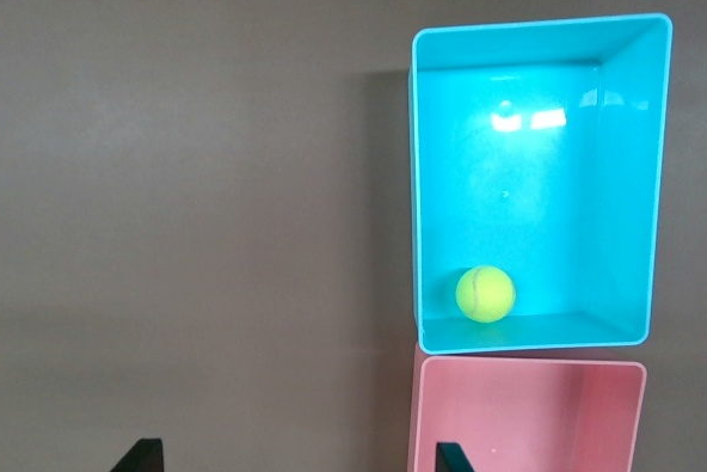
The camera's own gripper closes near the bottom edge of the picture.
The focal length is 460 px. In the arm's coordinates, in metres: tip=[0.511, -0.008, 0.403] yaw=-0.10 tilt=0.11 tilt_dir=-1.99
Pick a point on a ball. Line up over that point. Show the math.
Ball: at (486, 295)
Spot straight below the gripper: (332, 264)
Offset right in the picture ≈ 0.167 m
Offset up in the picture ≈ -0.029 m
Picture right, in the arm's axes = (cos(yaw), sin(yaw)) = (cos(-0.10), sin(-0.10)) = (0.995, -0.100)
Picture up, in the arm's axes = (-sin(yaw), cos(yaw)) = (0.100, 0.995)
Move = offset right × picture right + offset up × picture up = 0.167 × (0.995, -0.100) + (-0.029) × (0.100, 0.995) = (0.163, -0.046) m
Target = tip + move = (0.511, -0.008) + (0.163, -0.046) = (0.674, -0.054) m
Length of the move = √(0.163² + (-0.046)²) = 0.169 m
Lined up to begin with (within 0.02 m)? 0.169 ≥ 0.02, so no
